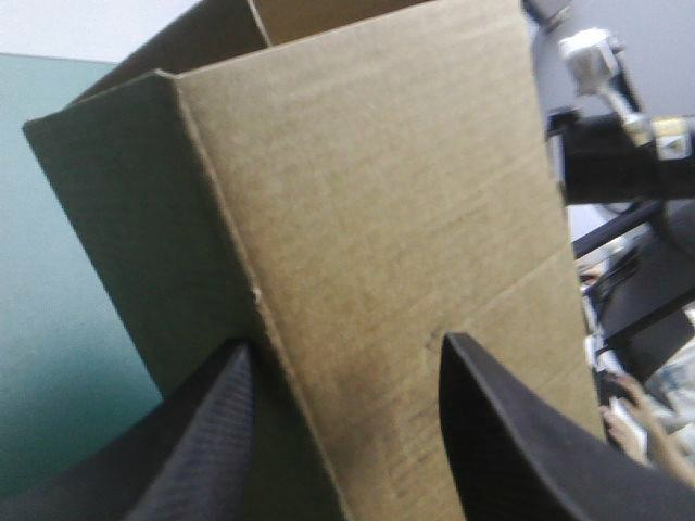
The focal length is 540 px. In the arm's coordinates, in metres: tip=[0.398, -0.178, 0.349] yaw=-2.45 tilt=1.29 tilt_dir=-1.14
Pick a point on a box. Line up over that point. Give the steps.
Box: pixel (380, 217)
Spot straight below the gripper: (346, 377)
Offset right in the picture ≈ -0.008 m (measured parallel to the ground, though from here the point appears right of the landing spot)
Offset up in the picture ≈ 0.028 m
Picture right, in the arm's axes = (cos(yaw), sin(yaw)) = (cos(-2.45), sin(-2.45)) = (-0.770, -0.638)
Picture up, in the arm's axes = (-sin(yaw), cos(yaw)) = (0.638, -0.770)
Move = offset right × picture right + offset up × picture up = -0.008 × (-0.770, -0.638) + 0.028 × (0.638, -0.770) = (0.024, -0.016) m
Target = tip + move = (0.398, -0.178) + (0.024, -0.016) = (0.422, -0.194) m
Length of the move = √(0.024² + (-0.016)²) = 0.029 m
Lined up to begin with (within 0.02 m)? 0.029 ≥ 0.02, so no
